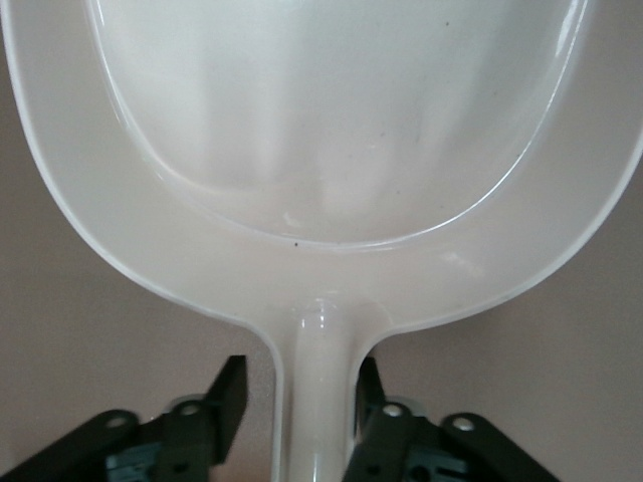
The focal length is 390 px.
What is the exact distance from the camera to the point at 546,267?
0.152 m

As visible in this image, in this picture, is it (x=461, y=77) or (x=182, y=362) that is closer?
(x=461, y=77)

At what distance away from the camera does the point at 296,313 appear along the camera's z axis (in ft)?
0.532

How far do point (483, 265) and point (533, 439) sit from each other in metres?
0.121

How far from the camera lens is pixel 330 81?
18.2 cm

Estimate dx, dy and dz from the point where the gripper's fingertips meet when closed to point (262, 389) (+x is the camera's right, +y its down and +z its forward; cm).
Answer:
(-2.4, 1.8, 5.3)

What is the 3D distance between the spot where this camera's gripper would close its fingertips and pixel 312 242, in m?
0.071

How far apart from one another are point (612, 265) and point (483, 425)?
0.137 metres

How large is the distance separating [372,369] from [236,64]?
14.8cm

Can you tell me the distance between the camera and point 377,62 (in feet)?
0.586

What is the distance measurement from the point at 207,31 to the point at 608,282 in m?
0.229

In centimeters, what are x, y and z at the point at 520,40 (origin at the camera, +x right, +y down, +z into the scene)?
(8.7, -9.1, 17.2)

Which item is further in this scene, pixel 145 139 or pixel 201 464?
pixel 145 139

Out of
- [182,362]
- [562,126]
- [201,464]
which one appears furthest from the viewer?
[182,362]

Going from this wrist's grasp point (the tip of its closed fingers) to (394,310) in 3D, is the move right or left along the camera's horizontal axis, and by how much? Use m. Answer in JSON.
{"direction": "right", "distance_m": 0.040}

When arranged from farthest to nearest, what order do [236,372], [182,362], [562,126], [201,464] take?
[182,362] > [562,126] > [236,372] > [201,464]

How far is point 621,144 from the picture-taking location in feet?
0.483

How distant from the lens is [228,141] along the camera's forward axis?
0.621 feet

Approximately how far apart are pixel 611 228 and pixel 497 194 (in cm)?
6.1

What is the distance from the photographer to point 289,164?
19.1cm

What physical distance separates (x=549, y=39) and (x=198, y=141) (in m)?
0.167

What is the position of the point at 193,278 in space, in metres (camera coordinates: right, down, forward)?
(-0.055, 0.014, 0.163)

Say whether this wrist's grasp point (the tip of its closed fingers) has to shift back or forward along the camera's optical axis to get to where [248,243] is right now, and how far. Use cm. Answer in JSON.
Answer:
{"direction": "forward", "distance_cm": 2.6}

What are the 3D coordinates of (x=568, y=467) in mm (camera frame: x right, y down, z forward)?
(138, 126, 219)

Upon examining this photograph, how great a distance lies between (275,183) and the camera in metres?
0.193

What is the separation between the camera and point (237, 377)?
0.482 ft
